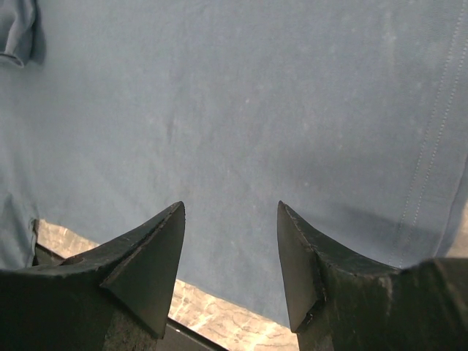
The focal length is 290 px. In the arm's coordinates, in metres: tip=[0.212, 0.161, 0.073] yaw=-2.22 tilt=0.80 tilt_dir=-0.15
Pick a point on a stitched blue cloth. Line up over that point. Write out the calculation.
Stitched blue cloth: at (229, 109)
Spot straight below the gripper: (272, 184)
Offset right in the image ≈ -0.033 m
Offset up in the image ≈ 0.053 m
Image right, in the arm's axes = (cos(yaw), sin(yaw)) = (cos(-2.22), sin(-2.22)) = (-0.605, -0.797)
Image up, in the arm's axes = (-sin(yaw), cos(yaw)) = (0.797, -0.605)
Move = offset right * image right + offset up * image up = -0.033 * (-0.605, -0.797) + 0.053 * (0.797, -0.605) = (0.062, -0.006) m
New position = tip + move = (0.212, 0.161) + (0.062, -0.006) = (0.274, 0.155) m
Distance to move = sqrt(0.062^2 + (-0.006)^2) = 0.062 m
Lined up before moving (within 0.02 m)? 0.062 >= 0.02, so no
